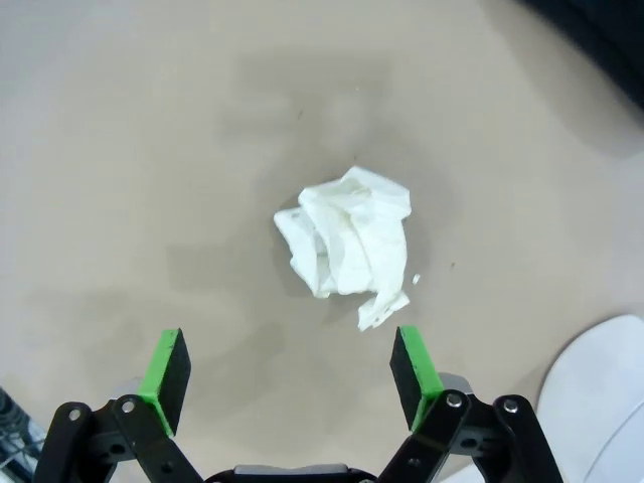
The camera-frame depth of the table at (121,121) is 17.6 cm.
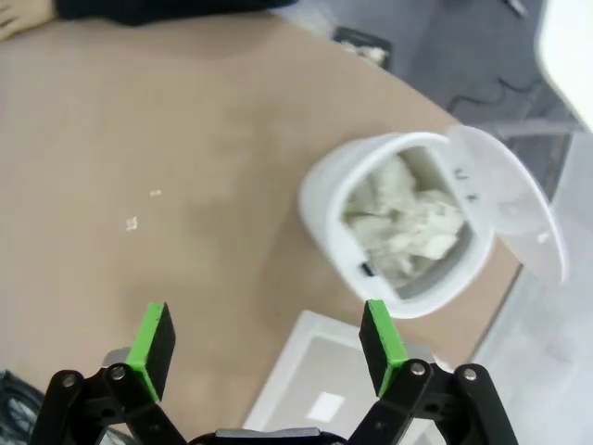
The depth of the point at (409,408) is 7.9 cm.
